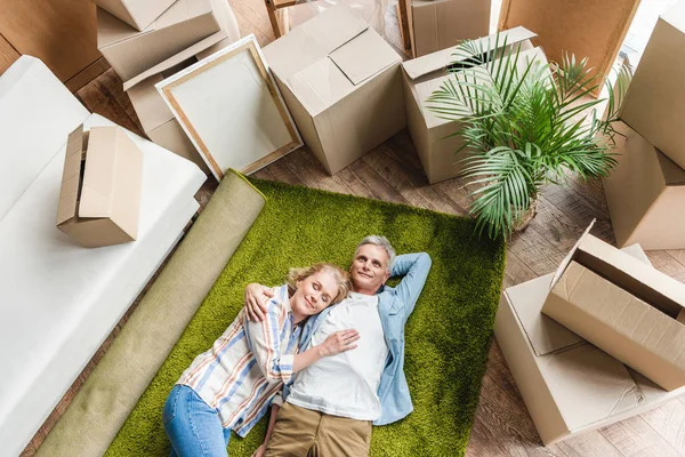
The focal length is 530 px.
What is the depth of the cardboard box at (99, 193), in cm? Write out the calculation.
Edges: (99, 126), (99, 247)
Real size ≈ 38.8 cm
Apparent size = 247 - 126 = 121 px
Depth = focal length * real size / apparent size = 530 * 38.8 / 121 = 170.0 cm
